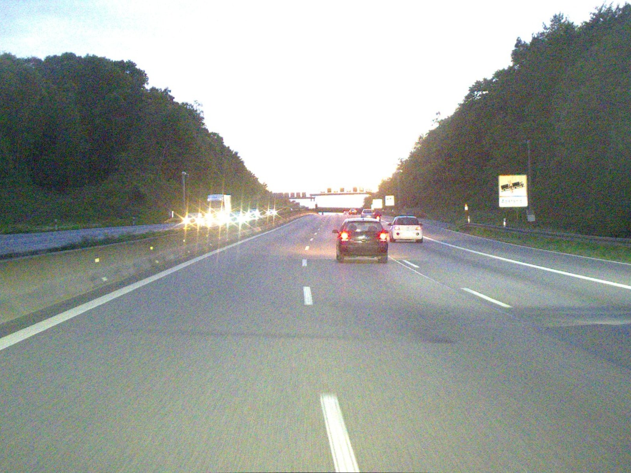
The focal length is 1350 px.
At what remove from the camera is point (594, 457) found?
28.7ft

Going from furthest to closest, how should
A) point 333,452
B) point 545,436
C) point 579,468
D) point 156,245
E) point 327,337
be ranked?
1. point 156,245
2. point 327,337
3. point 545,436
4. point 333,452
5. point 579,468

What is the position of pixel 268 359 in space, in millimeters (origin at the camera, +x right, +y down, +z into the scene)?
(-506, 1316, 14530)

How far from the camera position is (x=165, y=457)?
8.60 meters

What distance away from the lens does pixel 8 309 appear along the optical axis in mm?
18636

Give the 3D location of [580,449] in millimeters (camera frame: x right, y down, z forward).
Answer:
(1786, 1422, 9103)

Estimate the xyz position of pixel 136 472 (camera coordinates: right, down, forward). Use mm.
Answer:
(-1057, 1384, 7998)

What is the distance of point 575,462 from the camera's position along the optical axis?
8572mm

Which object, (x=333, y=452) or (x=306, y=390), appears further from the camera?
(x=306, y=390)

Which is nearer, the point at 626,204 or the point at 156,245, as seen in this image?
the point at 156,245

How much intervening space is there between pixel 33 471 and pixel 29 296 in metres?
12.4

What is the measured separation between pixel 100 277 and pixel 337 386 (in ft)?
50.3

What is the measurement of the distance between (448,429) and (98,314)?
11.3m

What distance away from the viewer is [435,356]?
49.1ft

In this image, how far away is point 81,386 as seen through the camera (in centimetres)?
1198

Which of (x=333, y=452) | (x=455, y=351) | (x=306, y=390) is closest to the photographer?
(x=333, y=452)

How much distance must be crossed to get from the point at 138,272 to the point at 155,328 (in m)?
14.2

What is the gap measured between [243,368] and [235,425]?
3630 mm

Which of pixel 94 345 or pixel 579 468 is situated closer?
pixel 579 468

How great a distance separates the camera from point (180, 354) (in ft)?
48.6

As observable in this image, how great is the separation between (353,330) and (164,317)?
3.12 meters

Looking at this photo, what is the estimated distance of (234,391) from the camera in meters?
11.8

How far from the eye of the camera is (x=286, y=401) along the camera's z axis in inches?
441
